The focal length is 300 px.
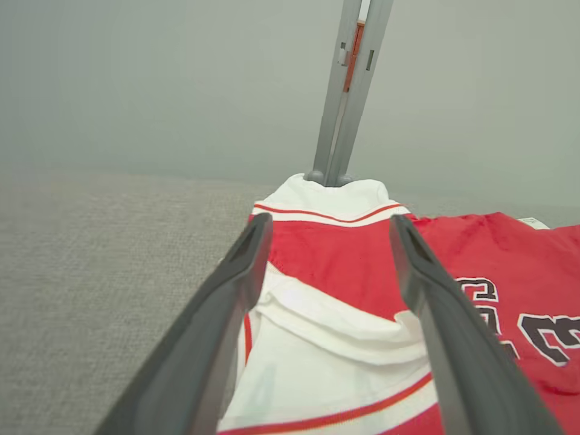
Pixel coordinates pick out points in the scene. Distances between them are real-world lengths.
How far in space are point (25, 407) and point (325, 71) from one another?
0.569 m

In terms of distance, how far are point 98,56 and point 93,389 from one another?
54.5 centimetres

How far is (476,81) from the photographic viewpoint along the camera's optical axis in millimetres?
556

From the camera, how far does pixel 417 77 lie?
544 millimetres

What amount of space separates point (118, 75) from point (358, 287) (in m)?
0.550

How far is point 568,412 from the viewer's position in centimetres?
14.6

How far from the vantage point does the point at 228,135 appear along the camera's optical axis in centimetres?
59.7

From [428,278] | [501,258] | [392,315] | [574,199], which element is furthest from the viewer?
[574,199]

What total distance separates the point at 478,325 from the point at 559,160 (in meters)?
0.943

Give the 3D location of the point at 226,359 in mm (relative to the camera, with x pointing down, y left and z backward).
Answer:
(33, 15, -71)

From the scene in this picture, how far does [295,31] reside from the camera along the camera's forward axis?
19.50 inches

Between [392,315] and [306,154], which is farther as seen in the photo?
[306,154]

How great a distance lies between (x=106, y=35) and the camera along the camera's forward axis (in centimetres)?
48.2

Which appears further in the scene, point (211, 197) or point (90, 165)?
point (90, 165)

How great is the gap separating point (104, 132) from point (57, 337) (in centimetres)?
51.6

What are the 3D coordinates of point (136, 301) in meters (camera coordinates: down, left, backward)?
(0.051, 0.094, -0.190)

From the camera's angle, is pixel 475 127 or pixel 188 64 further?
pixel 475 127

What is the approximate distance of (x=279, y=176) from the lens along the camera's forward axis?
0.662 metres

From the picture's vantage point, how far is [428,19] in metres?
0.485

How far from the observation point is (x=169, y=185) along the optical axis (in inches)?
12.28

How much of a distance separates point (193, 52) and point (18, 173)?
1.084 feet

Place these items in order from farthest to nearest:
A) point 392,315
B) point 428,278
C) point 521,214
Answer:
point 521,214
point 392,315
point 428,278

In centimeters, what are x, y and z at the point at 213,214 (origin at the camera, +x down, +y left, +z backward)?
(-0.3, 6.8, -27.4)
